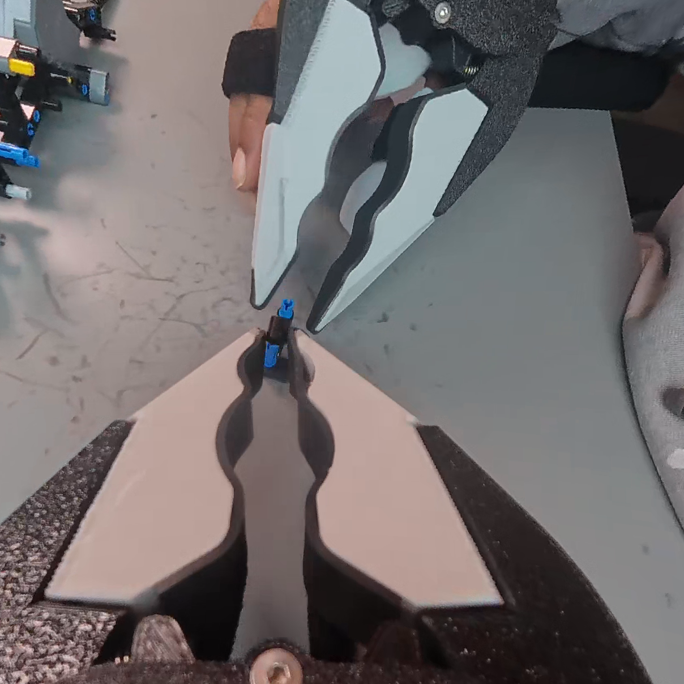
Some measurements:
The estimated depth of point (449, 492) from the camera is 3.2 inches.
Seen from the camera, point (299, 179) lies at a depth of 6.5 inches.
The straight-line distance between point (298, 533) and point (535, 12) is 7.7 inches.
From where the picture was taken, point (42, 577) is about 2.2 inches away.
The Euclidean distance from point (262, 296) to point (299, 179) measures 1.7 inches.
